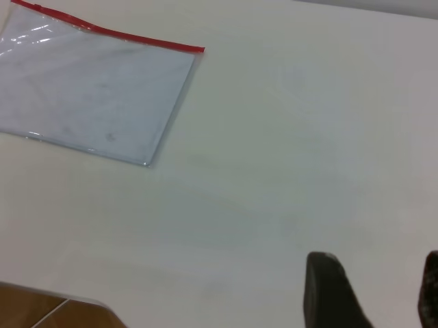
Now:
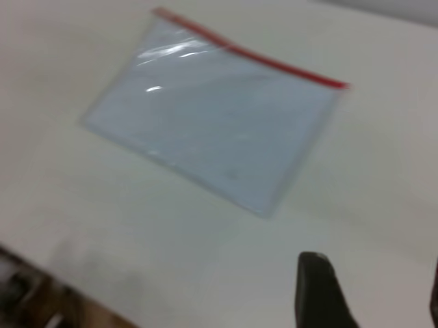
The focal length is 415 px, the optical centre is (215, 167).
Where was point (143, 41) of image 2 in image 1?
[2, 31]
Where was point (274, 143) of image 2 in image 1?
[149, 103]
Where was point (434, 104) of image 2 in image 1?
[273, 56]
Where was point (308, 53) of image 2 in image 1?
[165, 27]
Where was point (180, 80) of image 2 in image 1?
[47, 61]
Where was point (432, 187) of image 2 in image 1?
[282, 117]
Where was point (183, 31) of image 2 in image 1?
[43, 17]
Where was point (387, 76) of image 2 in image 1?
[233, 39]
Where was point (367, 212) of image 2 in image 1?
[236, 145]
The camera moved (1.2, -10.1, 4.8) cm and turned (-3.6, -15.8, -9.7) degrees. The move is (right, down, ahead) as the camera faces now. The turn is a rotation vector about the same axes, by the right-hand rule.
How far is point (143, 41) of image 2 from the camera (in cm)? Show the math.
In image 1: (2, 31)
Lens distortion: small
Corrected for the turn = (2, 31) rotated by (3.6, 15.8, 9.7) degrees = (153, -8)
Shift in y = -8 − 41 = -49 px
Pixels from centre = -8 − 167 = -175 px
Depth = (focal length × move down − pixels from centre × move ahead) ÷ shift = (415 × (-10.1) − (-175) × 4.8) ÷ (-49) = (-4191.5 − (-840)) ÷ (-49) = -3351.5 ÷ (-49) = 68.4 cm
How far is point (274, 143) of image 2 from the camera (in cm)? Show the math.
In image 1: (149, 103)
Lens distortion: small
Corrected for the turn = (149, 103) rotated by (3.6, 15.8, 9.7) degrees = (278, 76)
Shift in y = 76 − 143 = -67 px
Pixels from centre = 76 − 167 = -91 px
Depth = (focal length × move down − pixels from centre × move ahead) ÷ shift = (415 × (-10.1) − (-91) × 4.8) ÷ (-67) = (-4191.5 − (-436.8)) ÷ (-67) = -3754.7 ÷ (-67) = 56.0 cm
